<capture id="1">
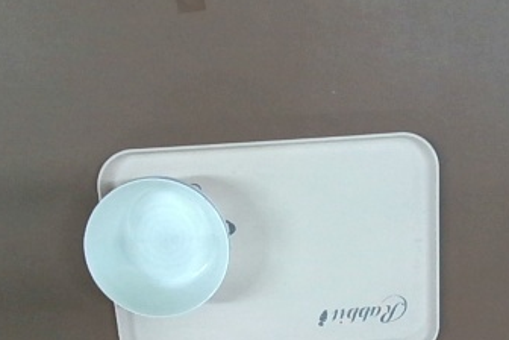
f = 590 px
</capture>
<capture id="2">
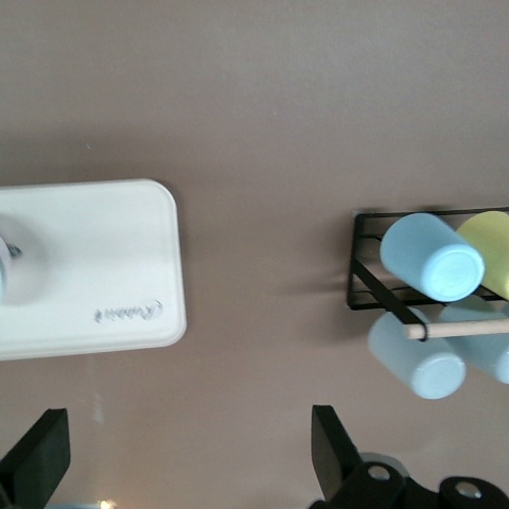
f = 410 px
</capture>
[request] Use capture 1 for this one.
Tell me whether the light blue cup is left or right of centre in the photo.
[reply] left
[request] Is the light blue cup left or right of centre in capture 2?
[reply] right
